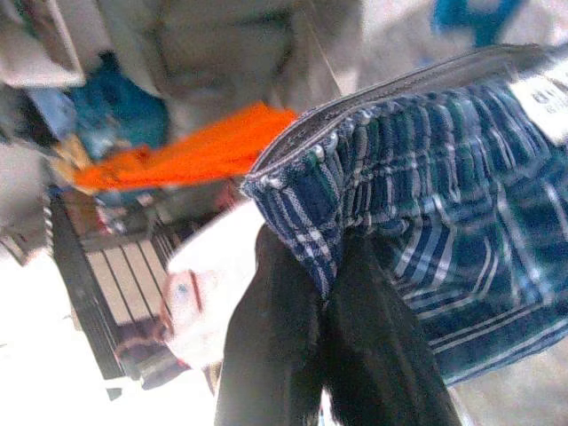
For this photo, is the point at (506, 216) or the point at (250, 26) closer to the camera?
the point at (506, 216)

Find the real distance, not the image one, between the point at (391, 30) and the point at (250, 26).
36.9 centimeters

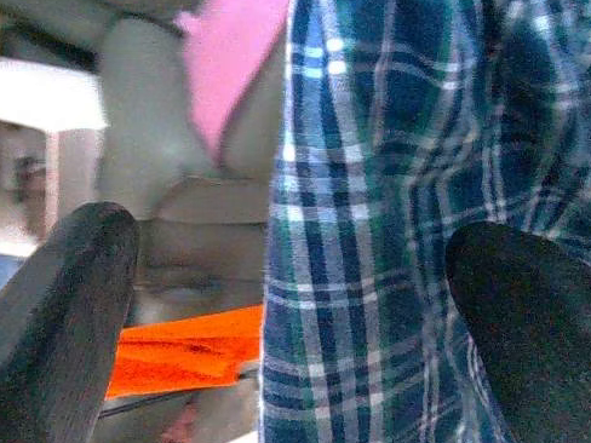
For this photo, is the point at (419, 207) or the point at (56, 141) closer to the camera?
the point at (419, 207)

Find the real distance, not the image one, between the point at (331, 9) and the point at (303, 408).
7.5 centimeters

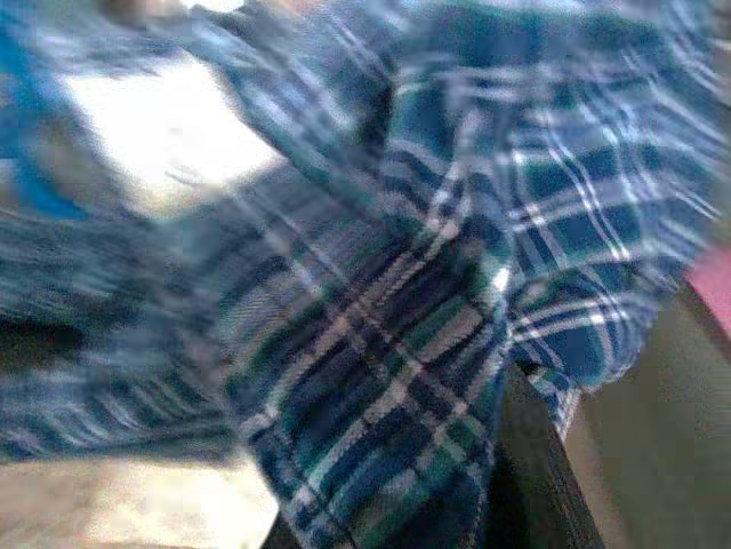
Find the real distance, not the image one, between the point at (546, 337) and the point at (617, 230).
2.8 centimeters

